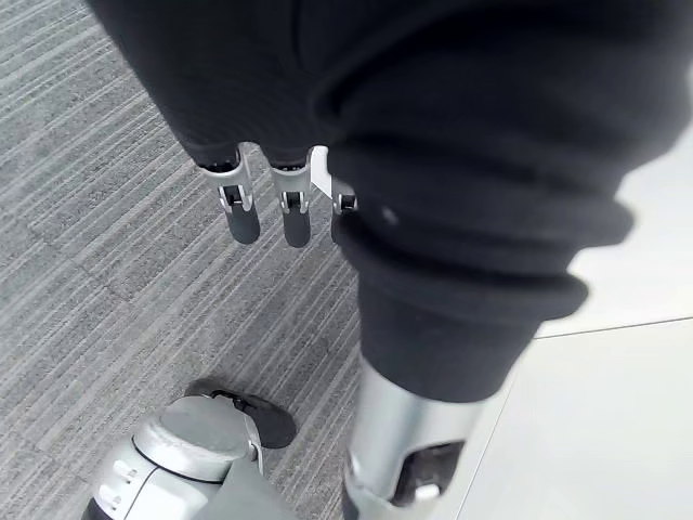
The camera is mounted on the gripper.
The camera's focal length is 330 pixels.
How far off is the grey striped floor seen at (96, 218) from whoever took this picture, in centimetres? Format: JSON
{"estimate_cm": 53.2}
Does the gap between the lens and the spot at pixel (556, 218) exceed 3 cm? Format: JSON
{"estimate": true}
distance camera the spot at pixel (343, 147)
[centimetres] Format: JSON
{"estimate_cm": 7.0}
Calculate the distance from the grey striped floor seen at (96, 218) to the spot at pixel (603, 437). [centimetres] Format: JSON
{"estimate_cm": 79.4}
which one is more distant the spot at pixel (293, 368) or the spot at pixel (357, 222)
Format: JSON
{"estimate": "spot at pixel (293, 368)"}
